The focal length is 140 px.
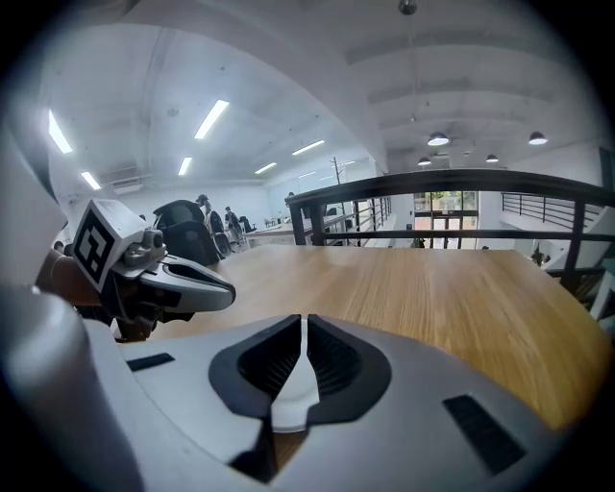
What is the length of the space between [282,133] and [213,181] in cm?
391.4

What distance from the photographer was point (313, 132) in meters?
4.547

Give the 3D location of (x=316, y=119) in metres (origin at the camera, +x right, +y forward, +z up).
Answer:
(0.397, 3.779, 3.977)

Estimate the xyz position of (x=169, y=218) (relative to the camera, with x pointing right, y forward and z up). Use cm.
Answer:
(-69.7, 59.1, 13.6)

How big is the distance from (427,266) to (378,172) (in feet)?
18.697

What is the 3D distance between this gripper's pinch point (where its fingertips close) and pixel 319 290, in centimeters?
22.9

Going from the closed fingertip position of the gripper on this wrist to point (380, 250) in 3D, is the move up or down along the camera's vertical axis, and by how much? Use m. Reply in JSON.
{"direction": "up", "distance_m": 0.033}

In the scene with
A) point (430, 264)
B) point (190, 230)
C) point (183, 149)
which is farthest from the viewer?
point (183, 149)

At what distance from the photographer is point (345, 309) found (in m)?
0.247

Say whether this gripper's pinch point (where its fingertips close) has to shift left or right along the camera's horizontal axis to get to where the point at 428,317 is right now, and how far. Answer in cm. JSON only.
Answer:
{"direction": "right", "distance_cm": 20.3}

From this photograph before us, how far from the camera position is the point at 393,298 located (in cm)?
24.3

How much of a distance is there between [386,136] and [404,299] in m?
6.807

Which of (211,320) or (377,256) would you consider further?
(377,256)

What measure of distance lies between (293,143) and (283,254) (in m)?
6.209

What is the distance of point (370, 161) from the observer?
14.033 ft

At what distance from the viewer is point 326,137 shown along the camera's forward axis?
4907 millimetres

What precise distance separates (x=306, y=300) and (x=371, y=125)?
4621 mm

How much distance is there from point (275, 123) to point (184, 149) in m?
3.122

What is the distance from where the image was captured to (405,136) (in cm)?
422.2

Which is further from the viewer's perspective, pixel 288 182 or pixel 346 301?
pixel 288 182

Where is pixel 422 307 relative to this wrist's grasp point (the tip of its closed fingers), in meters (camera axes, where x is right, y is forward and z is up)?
(0.210, 0.093, -0.054)

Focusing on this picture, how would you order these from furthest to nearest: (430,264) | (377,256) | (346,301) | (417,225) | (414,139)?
1. (417,225)
2. (414,139)
3. (377,256)
4. (430,264)
5. (346,301)

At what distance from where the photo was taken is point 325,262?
478mm

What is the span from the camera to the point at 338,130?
4.429 meters

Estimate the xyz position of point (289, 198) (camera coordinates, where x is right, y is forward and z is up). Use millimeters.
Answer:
(-85, 836, 275)

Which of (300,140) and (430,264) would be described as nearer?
(430,264)

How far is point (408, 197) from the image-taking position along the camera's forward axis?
611.6cm
